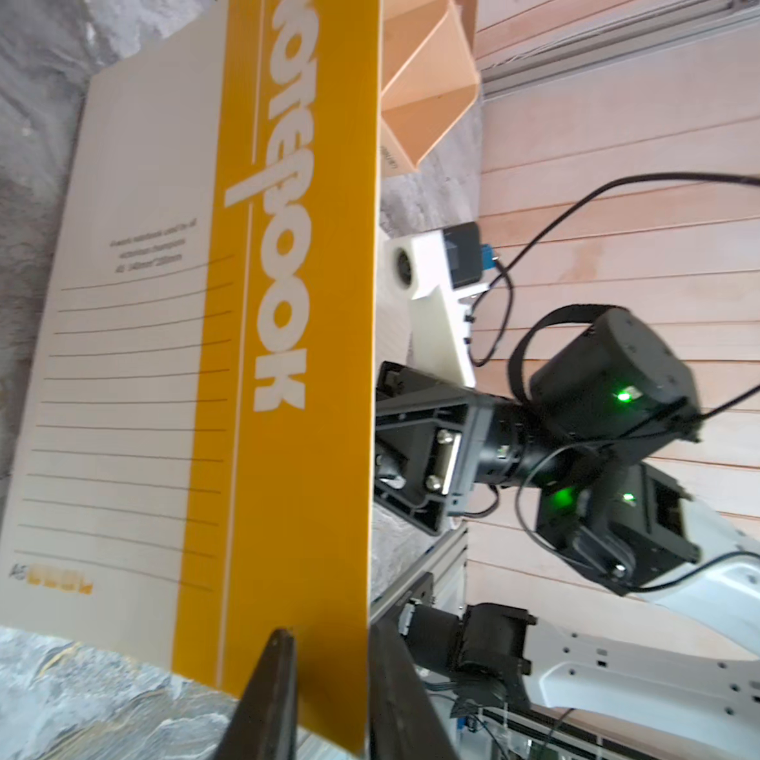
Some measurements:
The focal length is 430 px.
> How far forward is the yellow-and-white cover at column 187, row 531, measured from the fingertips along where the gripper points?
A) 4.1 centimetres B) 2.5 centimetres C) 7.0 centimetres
B
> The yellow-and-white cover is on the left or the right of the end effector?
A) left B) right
A
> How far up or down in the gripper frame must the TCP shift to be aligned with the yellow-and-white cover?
up 0.7 centimetres
